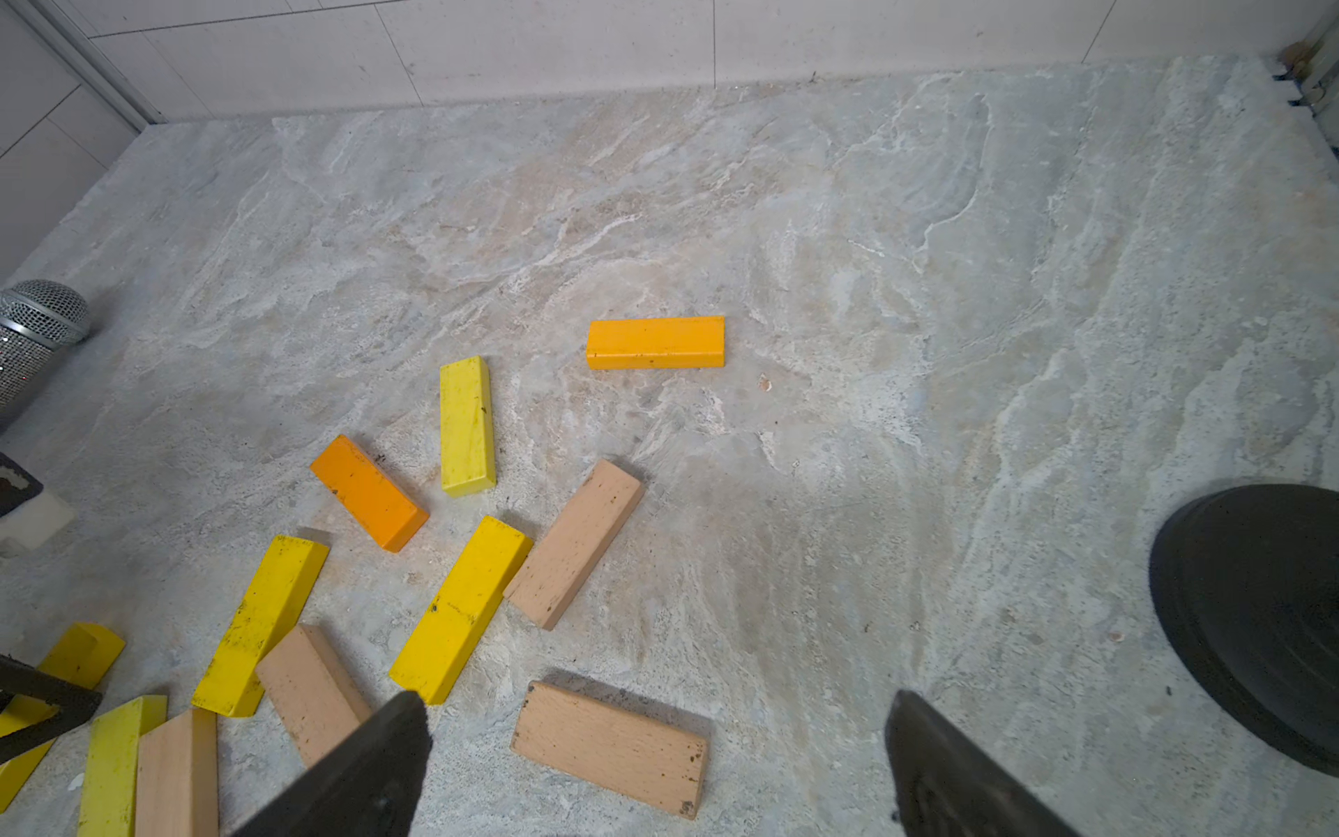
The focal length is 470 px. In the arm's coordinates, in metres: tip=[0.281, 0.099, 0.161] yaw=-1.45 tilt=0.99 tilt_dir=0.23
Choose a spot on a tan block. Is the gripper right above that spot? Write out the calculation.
Tan block: pixel (608, 748)
Going straight down, the gripper lands at: (700, 721)
Gap right in the image ~ -0.041 m
Gap up in the image ~ -0.010 m
Image right, in the arm's axes = (cos(yaw), sin(yaw)) = (cos(-1.45), sin(-1.45)) = (0.121, -0.993)
Image up, in the arm's axes = (-sin(yaw), cos(yaw)) = (0.993, 0.121)
Move = gap right * image right + gap up * image up = -0.041 * (0.121, -0.993) + (-0.010) * (0.993, 0.121) = (-0.015, 0.040) m
Goal = tip + move = (0.281, 0.099) + (-0.015, 0.040) = (0.266, 0.139) m
Distance to move = sqrt((-0.015)**2 + 0.040**2) = 0.043 m
Lined up (within 0.02 m)? 0.043 >= 0.02, so no
